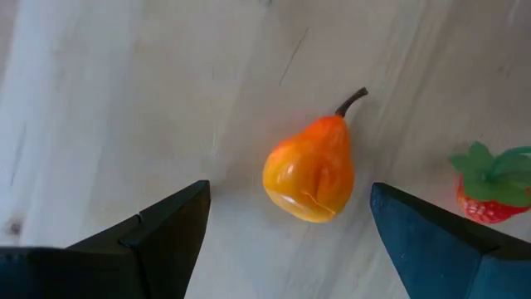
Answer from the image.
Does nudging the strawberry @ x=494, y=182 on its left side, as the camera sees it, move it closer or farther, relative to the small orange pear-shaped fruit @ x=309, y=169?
Farther.
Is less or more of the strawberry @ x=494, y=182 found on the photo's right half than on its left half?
More.
